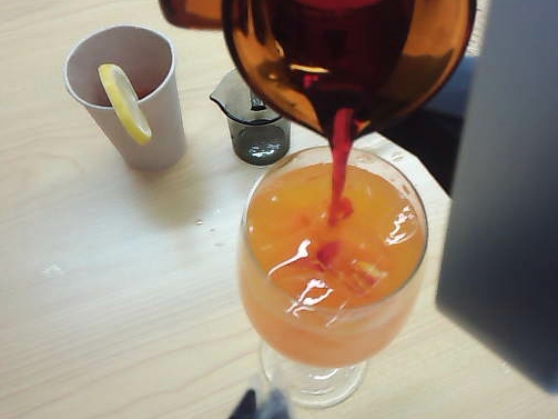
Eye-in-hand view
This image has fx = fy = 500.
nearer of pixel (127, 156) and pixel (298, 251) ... Pixel (298, 251)
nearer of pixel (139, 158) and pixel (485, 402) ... Pixel (485, 402)
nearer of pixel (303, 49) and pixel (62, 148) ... Pixel (303, 49)
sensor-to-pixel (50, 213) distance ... 40.5 cm
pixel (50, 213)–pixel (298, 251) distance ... 30.1 cm
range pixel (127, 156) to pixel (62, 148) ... 6.9 cm
